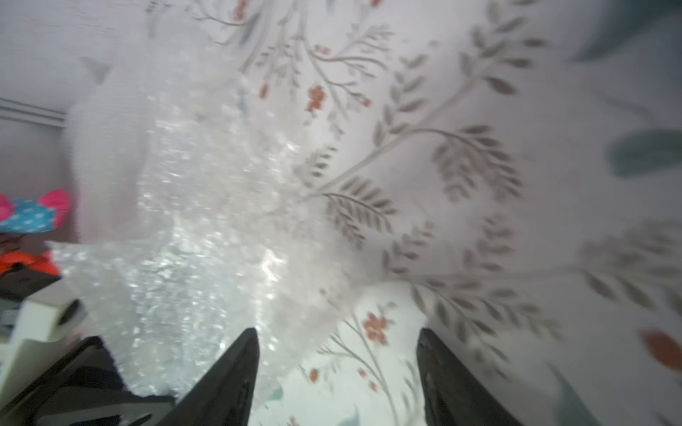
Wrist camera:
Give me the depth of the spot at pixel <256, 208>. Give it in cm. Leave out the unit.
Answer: 16.3
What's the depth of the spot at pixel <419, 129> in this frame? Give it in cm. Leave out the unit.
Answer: 10.0
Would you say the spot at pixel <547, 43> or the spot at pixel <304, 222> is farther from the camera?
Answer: spot at pixel <304, 222>
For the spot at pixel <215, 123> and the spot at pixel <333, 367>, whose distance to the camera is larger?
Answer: spot at pixel <215, 123>
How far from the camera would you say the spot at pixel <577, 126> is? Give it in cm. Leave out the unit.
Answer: 7.2
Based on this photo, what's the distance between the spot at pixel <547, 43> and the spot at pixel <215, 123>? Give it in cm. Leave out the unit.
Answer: 20.7
